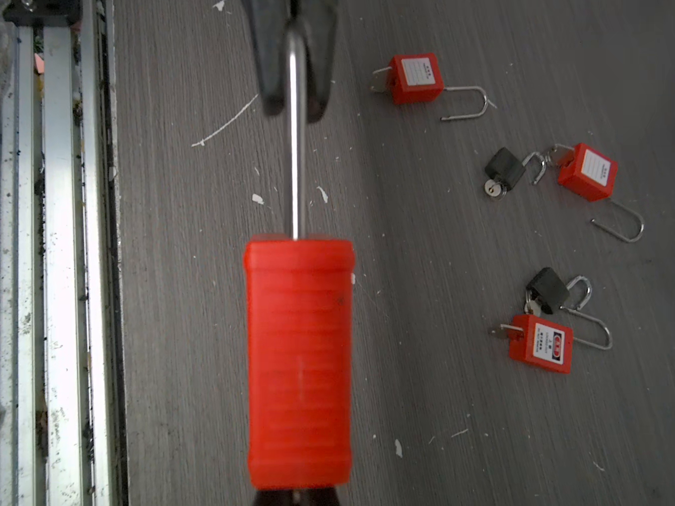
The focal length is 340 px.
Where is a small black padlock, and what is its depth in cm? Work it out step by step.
Position in the image: (546, 287)
Edges: (536, 275), (561, 305)
Apparent size = √((561 − 536)² + (305 − 275)²) = 39 px
Physical size ≈ 3.6 cm
Depth = focal length × physical size / apparent size = 340 × 3.6 / 39 = 31.4 cm
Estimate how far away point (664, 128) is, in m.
0.40
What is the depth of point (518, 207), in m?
0.34
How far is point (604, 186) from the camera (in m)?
0.34
